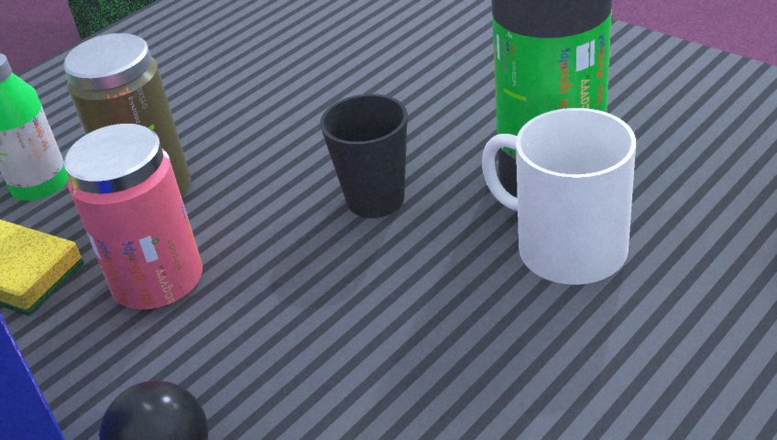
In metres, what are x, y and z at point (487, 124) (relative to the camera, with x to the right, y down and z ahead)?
(0.091, -0.088, 0.885)

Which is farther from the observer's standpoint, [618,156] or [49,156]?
[49,156]

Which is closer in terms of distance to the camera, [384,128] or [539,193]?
[539,193]

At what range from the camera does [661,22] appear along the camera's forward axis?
2.392m

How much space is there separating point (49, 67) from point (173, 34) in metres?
0.139

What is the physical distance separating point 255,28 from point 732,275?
59.7cm

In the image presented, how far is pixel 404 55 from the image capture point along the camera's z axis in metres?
0.994

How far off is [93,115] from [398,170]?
9.68 inches

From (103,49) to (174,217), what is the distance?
0.168 meters

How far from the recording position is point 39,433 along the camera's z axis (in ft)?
1.912

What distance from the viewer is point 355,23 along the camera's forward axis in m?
1.058

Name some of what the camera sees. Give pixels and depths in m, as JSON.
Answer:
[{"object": "jar", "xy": [134, 215], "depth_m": 0.681}]

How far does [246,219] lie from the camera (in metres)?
0.816

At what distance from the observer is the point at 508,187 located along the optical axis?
803 millimetres

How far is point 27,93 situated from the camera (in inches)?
32.53

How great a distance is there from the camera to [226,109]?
0.952 meters

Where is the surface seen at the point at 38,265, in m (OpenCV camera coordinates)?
(-0.275, 0.036, 0.761)

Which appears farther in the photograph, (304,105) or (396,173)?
(304,105)
